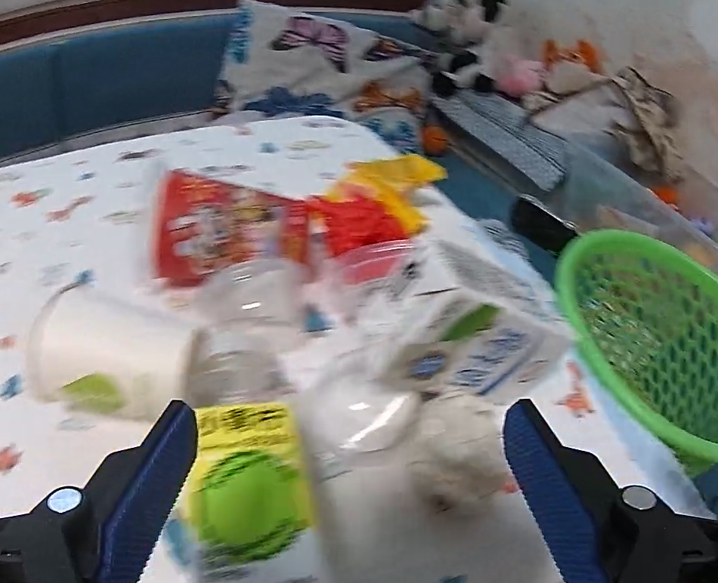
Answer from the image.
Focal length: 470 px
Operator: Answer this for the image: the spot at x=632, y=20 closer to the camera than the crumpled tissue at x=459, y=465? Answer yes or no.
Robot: no
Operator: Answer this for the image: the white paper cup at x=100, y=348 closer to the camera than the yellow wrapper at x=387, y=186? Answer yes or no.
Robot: yes
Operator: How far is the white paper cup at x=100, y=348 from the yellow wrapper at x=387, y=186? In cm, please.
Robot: around 28.9 centimetres
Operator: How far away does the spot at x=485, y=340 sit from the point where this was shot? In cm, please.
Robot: around 21.7 centimetres
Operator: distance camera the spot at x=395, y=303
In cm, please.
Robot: around 22.0 centimetres
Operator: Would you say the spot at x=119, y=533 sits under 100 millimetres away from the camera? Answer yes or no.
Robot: yes
